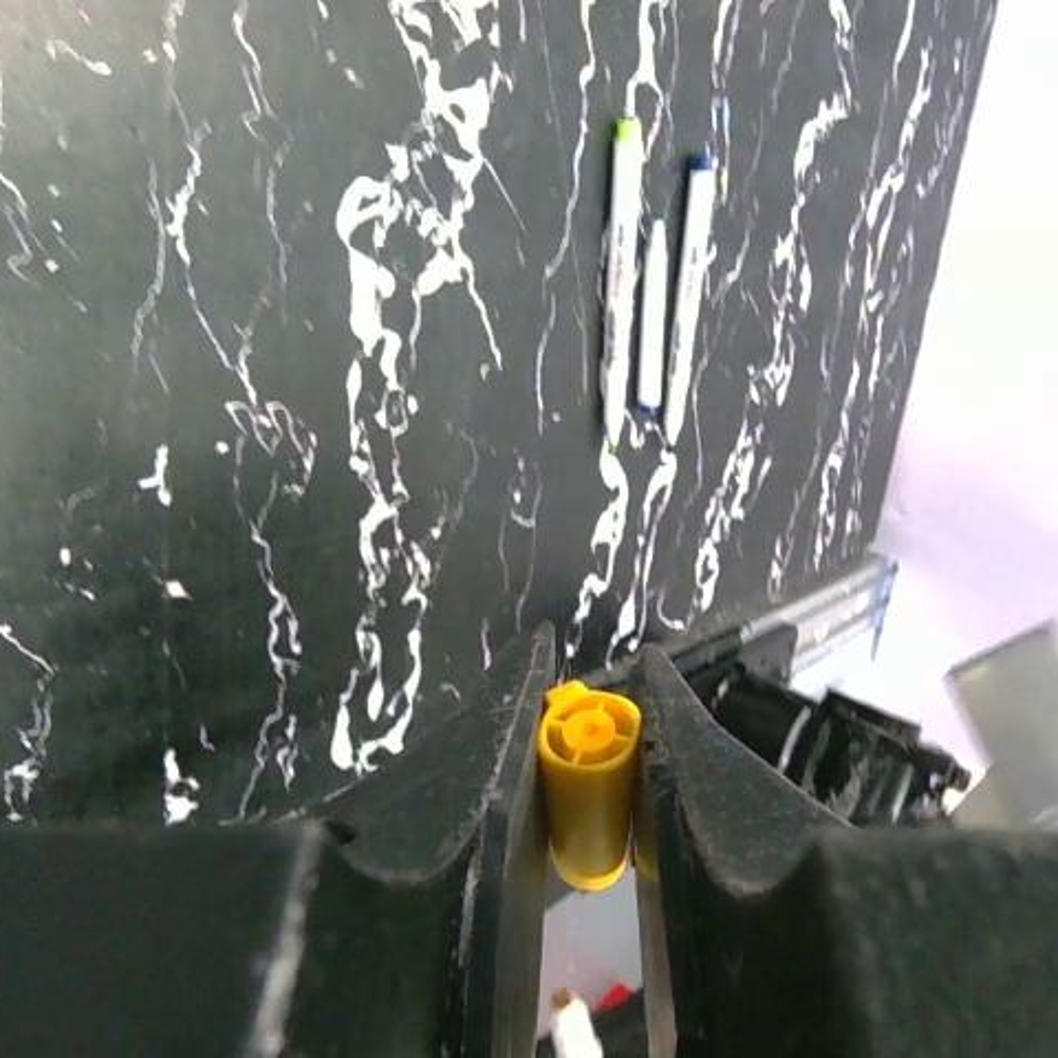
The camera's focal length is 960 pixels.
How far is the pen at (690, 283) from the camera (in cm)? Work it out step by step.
True size ≈ 13.1 cm
Edges: (672, 444), (705, 155)
Size in the image = sqrt((705 - 672)^2 + (444 - 155)^2) = 291 px
Depth = focal length * true size / size in the image = 960 * 13.1 / 291 = 43.2 cm
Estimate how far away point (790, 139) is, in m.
0.474
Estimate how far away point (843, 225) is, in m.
0.552
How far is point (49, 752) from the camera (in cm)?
25.5
